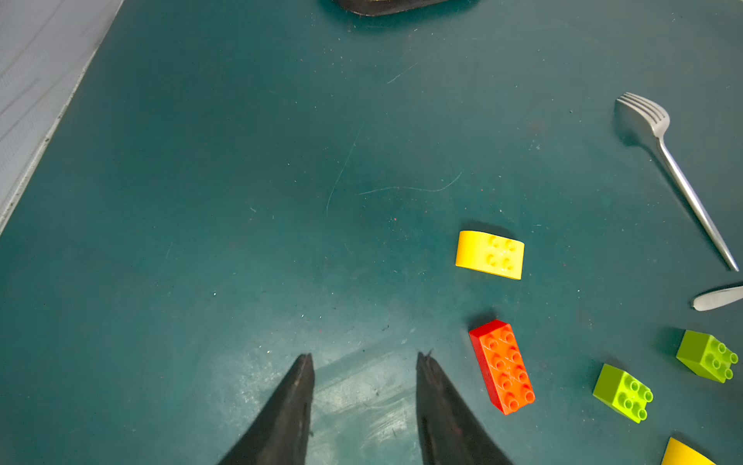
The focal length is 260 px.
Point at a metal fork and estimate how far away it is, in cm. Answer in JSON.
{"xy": [656, 117], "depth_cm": 28.1}
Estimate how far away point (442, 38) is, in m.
0.273
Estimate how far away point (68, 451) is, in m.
0.188
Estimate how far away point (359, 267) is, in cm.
23.4
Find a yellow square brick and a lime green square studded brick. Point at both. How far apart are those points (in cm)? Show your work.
Yellow square brick: at (491, 254), depth: about 23.3 cm
Lime green square studded brick: at (620, 391), depth: about 23.7 cm
Offset across the image: about 16.7 cm
Depth offset = 23.7 - 23.3 = 0.4 cm
Distance = sqrt(offset across the image^2 + depth offset^2) = sqrt(16.7^2 + 0.4^2) = 16.7 cm
